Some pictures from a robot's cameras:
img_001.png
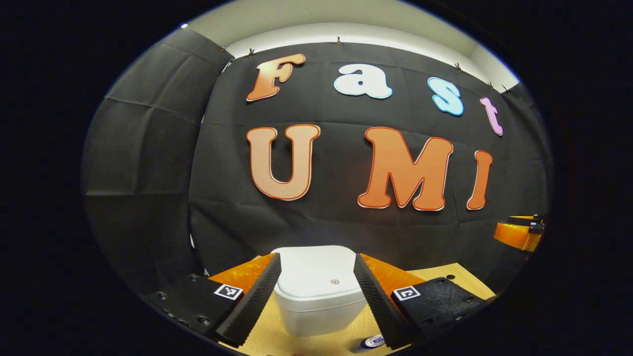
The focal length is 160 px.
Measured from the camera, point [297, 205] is 0.60 meters away.
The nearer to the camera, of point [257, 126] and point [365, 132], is point [365, 132].
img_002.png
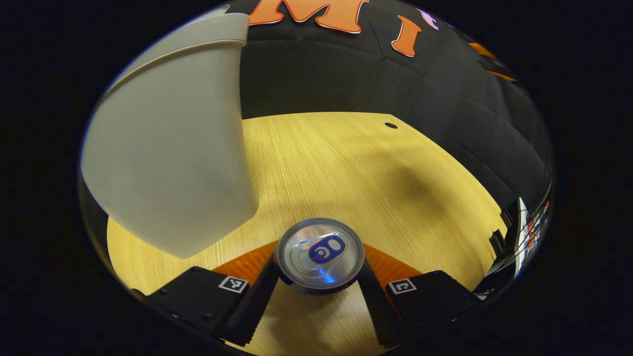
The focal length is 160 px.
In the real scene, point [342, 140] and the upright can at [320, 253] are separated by 0.36 meters, point to point.
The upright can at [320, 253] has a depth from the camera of 0.10 meters.
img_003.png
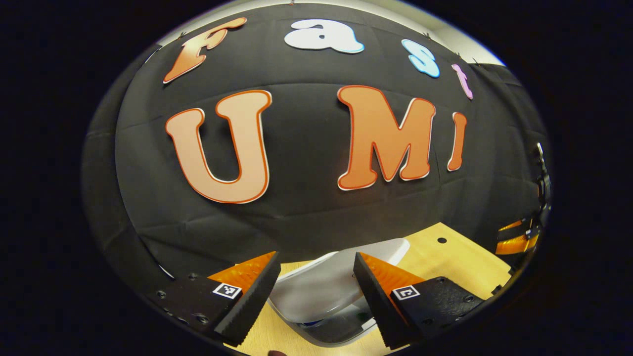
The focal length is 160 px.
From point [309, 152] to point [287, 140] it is 0.06 meters.
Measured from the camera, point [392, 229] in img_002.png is 0.23 meters away.
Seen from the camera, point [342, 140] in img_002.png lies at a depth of 0.41 meters.
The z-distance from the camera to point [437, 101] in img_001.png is 0.47 meters.
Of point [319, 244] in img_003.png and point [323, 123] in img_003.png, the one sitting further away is point [319, 244] in img_003.png.
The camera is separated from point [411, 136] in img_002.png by 0.50 meters.
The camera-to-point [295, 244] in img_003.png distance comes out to 0.51 meters.
